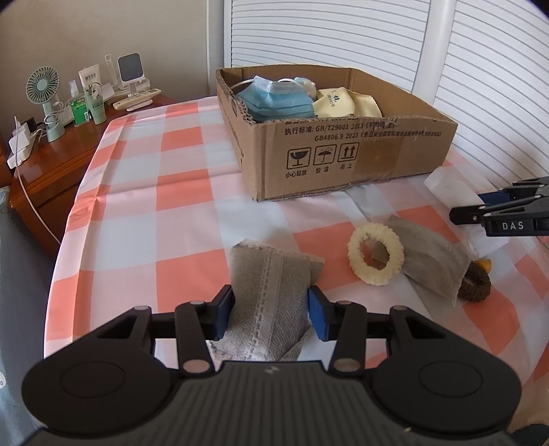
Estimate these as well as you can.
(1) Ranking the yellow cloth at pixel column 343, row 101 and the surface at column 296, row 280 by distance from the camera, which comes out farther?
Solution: The yellow cloth at pixel column 343, row 101 sits farther back.
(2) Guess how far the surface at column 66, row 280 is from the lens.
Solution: Close to 6.3 in.
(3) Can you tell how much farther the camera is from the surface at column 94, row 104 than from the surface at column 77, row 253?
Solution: The gap is 11.0 in.
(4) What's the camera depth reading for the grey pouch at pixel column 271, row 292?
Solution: Approximately 5.5 in.
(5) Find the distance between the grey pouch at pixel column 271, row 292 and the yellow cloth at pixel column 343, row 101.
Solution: Roughly 11.6 in.
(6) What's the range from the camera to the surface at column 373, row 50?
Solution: About 17.8 in.
